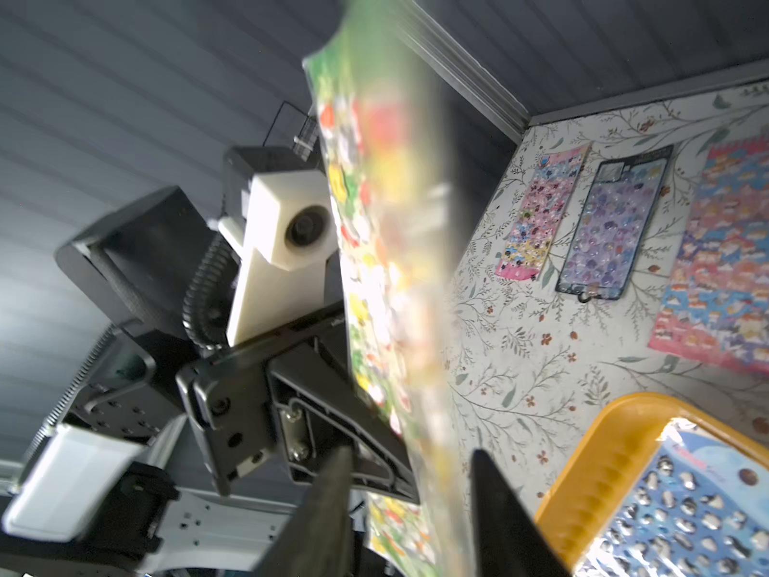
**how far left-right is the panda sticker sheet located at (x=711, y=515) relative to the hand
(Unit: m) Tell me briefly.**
Roughly 0.213m right.

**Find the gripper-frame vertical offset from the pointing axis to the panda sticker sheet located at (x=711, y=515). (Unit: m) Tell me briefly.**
Shift 0.155m down to line up.

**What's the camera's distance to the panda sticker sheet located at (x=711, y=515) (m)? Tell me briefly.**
Depth: 0.232m.

